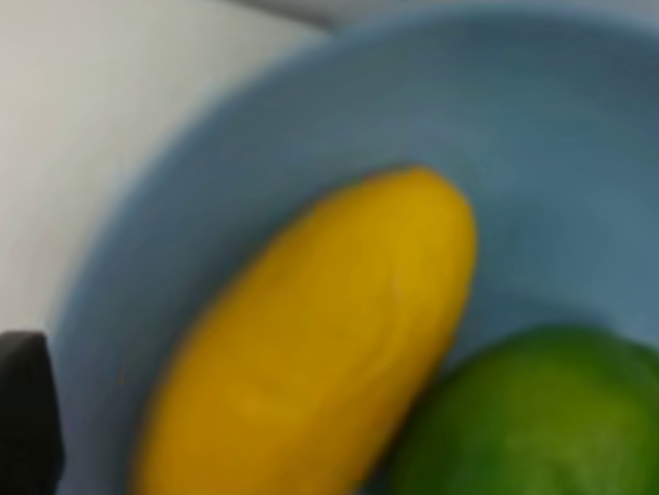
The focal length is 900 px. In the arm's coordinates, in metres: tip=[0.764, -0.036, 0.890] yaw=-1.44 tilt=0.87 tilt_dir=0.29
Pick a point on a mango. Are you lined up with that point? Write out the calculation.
Mango: at (306, 349)
Going straight down, the gripper lands at: (505, 492)
Offset right in the image ≈ -0.041 m
Offset up in the image ≈ 0.031 m
Image right, in the arm's axes = (cos(yaw), sin(yaw)) = (cos(-1.44), sin(-1.44)) = (0.130, -0.991)
Image up, in the arm's axes = (-sin(yaw), cos(yaw)) = (0.991, 0.130)
Move = offset right × image right + offset up × image up = -0.041 × (0.130, -0.991) + 0.031 × (0.991, 0.130) = (0.025, 0.045) m
New position = tip + move = (0.764, -0.036) + (0.025, 0.045) = (0.789, 0.009) m
Distance to move = √(0.025² + 0.045²) = 0.051 m
Lined up (within 0.02 m)? 0.051 ≥ 0.02, so no
